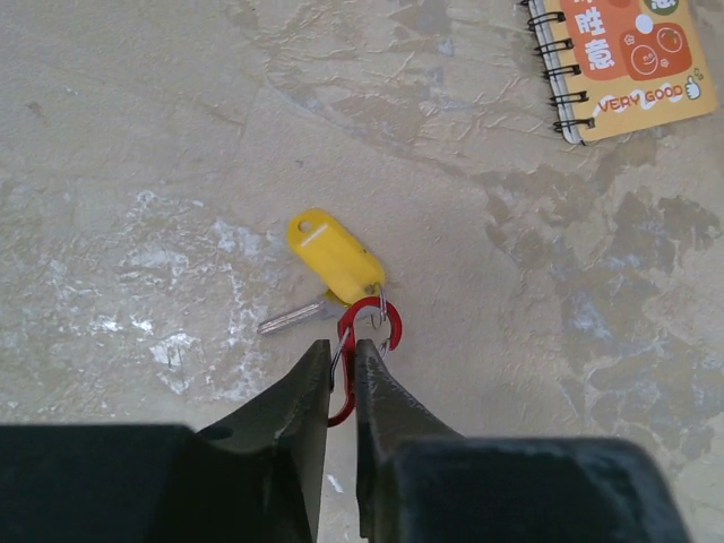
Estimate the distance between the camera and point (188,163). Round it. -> 18 cm
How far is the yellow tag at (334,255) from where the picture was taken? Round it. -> 18 cm
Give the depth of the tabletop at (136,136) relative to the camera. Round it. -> 18 cm
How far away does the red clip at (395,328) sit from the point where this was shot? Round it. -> 19 cm
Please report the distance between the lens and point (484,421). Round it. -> 20 cm
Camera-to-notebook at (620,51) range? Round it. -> 21 cm
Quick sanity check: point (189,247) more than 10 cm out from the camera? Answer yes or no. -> yes
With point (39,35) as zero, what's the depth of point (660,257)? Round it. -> 4 cm
